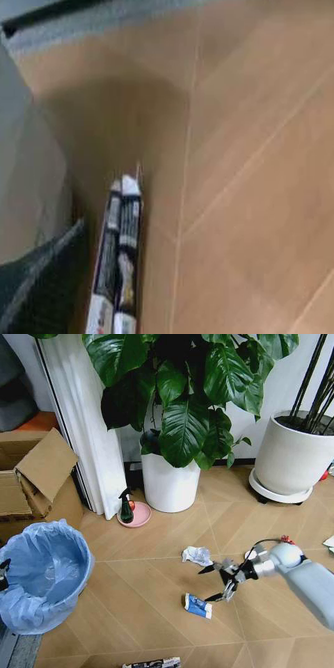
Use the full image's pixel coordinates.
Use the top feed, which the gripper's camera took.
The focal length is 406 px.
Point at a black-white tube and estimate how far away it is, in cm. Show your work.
Position in the image: (115, 294)
Edges: (91, 290), (137, 293)
Span in the image = sqrt((137 - 91)^2 + (293 - 290)^2) = 46 px
Actual span: about 4.2 cm
Distance = focal length * actual span / span in the image = 406 * 4.2 / 46 = 37.1 cm
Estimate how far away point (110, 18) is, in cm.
73.8
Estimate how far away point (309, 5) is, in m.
0.585
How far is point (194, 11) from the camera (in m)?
0.665
